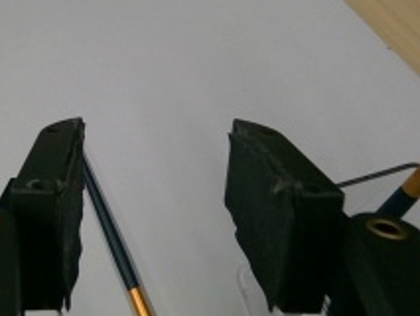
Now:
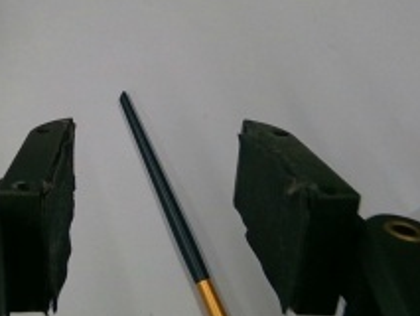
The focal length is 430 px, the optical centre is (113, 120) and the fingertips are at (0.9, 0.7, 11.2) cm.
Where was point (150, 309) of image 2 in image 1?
[92, 313]
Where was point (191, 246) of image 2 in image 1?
[124, 259]
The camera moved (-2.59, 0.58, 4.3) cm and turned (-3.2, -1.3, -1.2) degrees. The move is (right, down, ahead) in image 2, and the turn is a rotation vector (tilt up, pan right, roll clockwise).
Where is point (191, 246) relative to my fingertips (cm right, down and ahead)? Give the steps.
In image 1: (124, 259)
Lens distortion: small
Corrected for the turn = (124, 259) rotated by (3.2, 1.3, 1.2) degrees = (131, 233)
Shift in x = 131 - 191 = -60 px
Pixels from centre = 131 - 113 = 18 px
Depth = (focal length * move right - pixels from centre * move ahead) / shift = (430 * (-2.59) - 18 * 4.3) / (-60) = (-1113.7 - 77.4) / (-60) = -1191.1 / (-60) = 19.9 cm
Right of the camera = (x - centre x) * depth / focal length = (191 - 113) * 19.9 / 430 = 3.6 cm
Down from the camera = (y - centre y) * depth / focal length = (246 - 120) * 19.9 / 430 = 5.8 cm
Offset = (right, down, depth) - fingertips = (3.6, 5.8, 19.9) - (0.9, 0.7, 11.2) = (2.7, 5.1, 8.7) cm
Between the fingers? no
